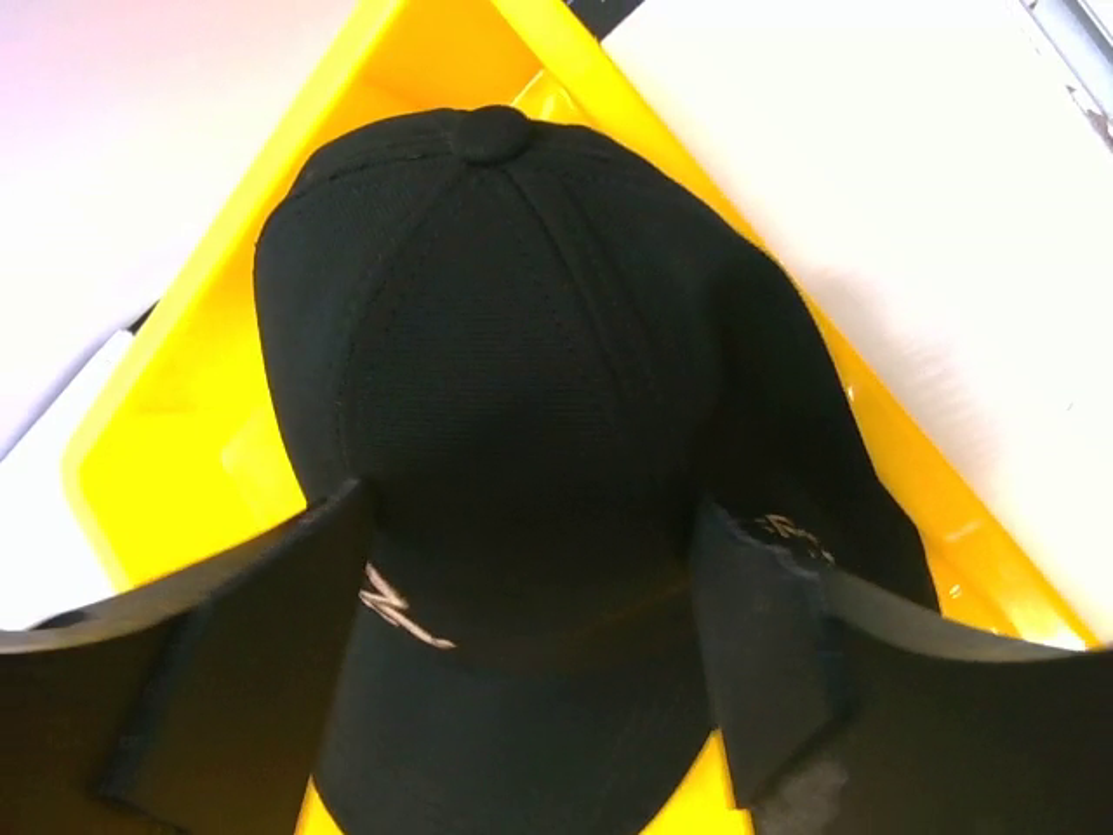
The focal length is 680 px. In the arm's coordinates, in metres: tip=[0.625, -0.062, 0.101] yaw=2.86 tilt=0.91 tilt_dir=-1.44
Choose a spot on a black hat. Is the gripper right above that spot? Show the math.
Black hat: at (519, 334)
Spot straight below the gripper: (528, 503)
Offset right in the picture ≈ 0.011 m
Offset up in the picture ≈ 0.035 m
Picture right, in the arm's axes = (cos(yaw), sin(yaw)) = (cos(2.86), sin(2.86)) = (-0.961, 0.278)
Picture up, in the arm's axes = (-sin(yaw), cos(yaw)) = (-0.278, -0.961)
Move = offset right · picture right + offset up · picture up = 0.011 · (-0.961, 0.278) + 0.035 · (-0.278, -0.961) = (-0.020, -0.031) m
New position = tip + move = (0.625, -0.062) + (-0.020, -0.031) = (0.605, -0.093) m
Distance to move = √((-0.020)² + (-0.031)²) = 0.037 m
Lined up (within 0.02 m)? 0.037 ≥ 0.02, so no
